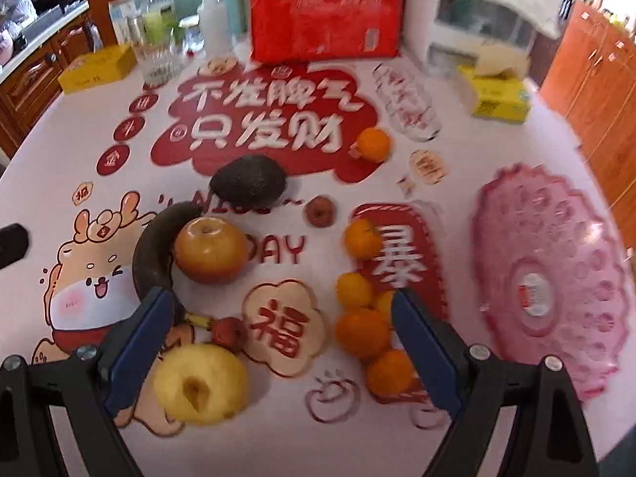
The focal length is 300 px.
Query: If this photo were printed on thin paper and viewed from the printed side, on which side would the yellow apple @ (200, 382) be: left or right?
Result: left
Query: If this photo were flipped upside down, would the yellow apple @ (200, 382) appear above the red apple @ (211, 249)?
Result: yes
